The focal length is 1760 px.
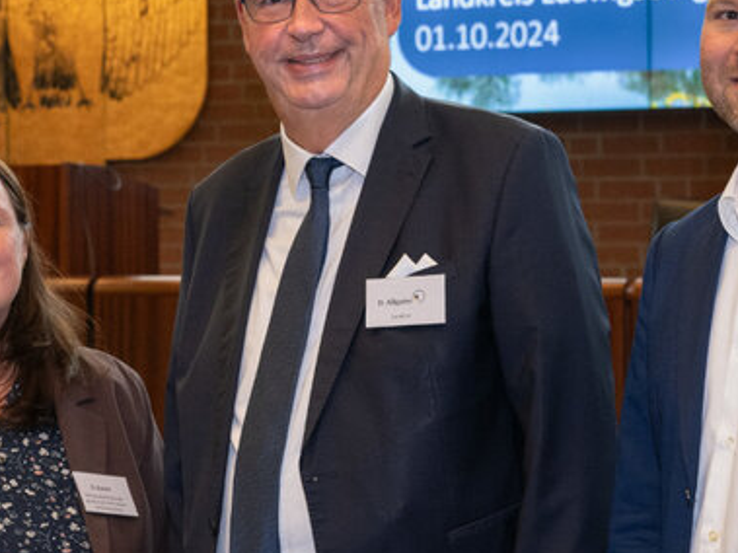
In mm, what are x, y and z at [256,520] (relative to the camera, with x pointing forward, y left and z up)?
(1871, 121, -261)

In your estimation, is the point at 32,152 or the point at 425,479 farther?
the point at 32,152

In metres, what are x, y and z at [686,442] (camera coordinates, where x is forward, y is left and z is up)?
(1.74, -0.31, -0.16)

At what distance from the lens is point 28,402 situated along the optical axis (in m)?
2.11

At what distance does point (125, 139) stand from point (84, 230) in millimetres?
2826

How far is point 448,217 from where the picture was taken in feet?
6.32

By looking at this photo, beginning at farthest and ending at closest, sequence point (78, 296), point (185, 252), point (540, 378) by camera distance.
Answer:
1. point (78, 296)
2. point (185, 252)
3. point (540, 378)

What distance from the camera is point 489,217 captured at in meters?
1.90

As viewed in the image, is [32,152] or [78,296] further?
[32,152]

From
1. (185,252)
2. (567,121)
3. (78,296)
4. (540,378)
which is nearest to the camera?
(540,378)

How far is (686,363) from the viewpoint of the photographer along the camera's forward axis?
1767 millimetres

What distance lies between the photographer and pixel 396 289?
188 centimetres

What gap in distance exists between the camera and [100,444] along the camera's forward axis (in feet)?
6.94

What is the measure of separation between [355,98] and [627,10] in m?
5.53

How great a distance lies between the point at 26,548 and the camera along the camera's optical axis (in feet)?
6.65

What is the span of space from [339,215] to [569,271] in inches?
10.9

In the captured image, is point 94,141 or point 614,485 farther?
point 94,141

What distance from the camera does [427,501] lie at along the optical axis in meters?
1.85

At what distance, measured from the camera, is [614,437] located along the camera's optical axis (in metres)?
1.88

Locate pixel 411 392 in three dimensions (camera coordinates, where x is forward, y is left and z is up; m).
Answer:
(1.86, -0.04, -0.12)

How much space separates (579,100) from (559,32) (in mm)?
296

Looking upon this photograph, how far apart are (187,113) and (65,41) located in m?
0.67

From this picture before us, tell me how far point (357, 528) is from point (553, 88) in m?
5.81
